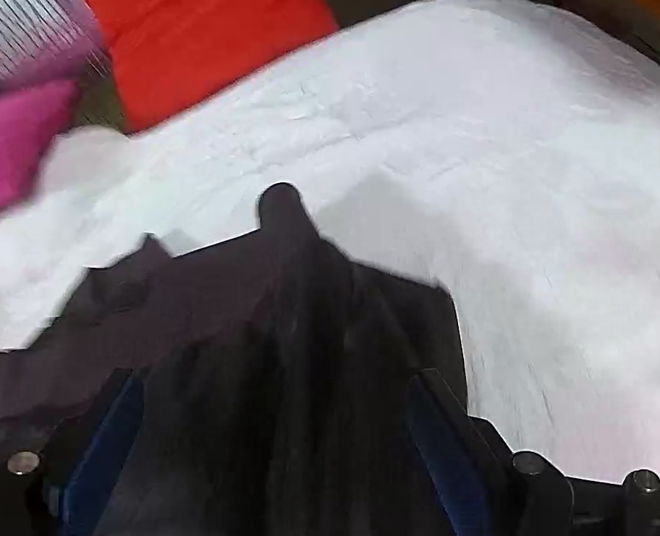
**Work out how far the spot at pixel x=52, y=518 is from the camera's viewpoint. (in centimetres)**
Around 5.9 centimetres

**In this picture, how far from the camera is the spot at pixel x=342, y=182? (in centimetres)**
Around 37.1 centimetres

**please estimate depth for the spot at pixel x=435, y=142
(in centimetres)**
Around 35.7 centimetres

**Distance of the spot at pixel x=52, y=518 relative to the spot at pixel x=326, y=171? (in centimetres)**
Around 35.7 centimetres

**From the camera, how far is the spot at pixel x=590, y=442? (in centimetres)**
Around 18.9 centimetres

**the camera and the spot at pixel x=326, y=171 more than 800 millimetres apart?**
No

